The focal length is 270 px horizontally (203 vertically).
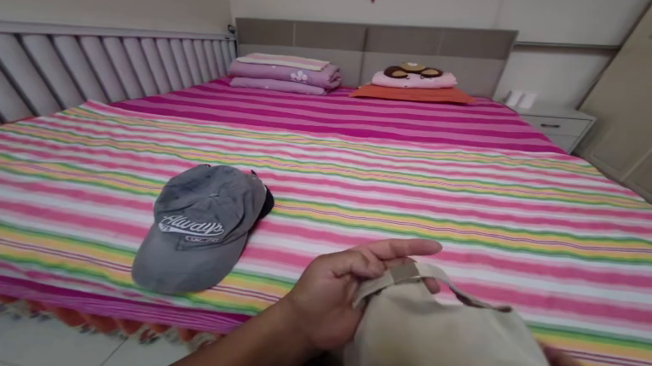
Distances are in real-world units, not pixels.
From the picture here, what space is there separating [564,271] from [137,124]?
1364 millimetres

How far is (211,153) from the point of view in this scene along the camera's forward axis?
840mm

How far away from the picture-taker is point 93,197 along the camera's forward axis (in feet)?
2.098

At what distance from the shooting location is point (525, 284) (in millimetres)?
454

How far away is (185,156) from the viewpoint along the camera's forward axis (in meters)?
0.826

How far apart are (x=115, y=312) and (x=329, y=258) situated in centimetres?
70.0

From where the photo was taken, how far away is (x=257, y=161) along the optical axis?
793mm

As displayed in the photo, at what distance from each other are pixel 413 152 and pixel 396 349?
79.6 cm

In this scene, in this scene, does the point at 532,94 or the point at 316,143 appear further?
the point at 532,94

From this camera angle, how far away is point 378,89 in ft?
5.117

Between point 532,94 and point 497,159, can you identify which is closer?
point 497,159

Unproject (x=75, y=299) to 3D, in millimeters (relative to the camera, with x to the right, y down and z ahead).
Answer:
(-537, 327, 649)

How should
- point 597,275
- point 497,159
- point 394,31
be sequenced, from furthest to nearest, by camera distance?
point 394,31 > point 497,159 > point 597,275

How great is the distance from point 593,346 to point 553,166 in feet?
2.243

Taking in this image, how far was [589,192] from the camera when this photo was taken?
2.240 feet

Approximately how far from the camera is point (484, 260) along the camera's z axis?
0.491 meters

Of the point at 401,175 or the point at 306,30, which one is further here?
the point at 306,30

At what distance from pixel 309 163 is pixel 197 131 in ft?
1.672

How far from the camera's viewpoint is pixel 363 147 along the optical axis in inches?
35.76

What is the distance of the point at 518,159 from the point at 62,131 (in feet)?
5.143

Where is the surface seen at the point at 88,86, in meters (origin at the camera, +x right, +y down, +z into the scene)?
(-1.057, -0.579, 1.207)

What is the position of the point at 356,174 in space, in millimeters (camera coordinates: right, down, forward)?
(88, -37, 736)

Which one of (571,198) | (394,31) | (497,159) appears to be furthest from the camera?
(394,31)
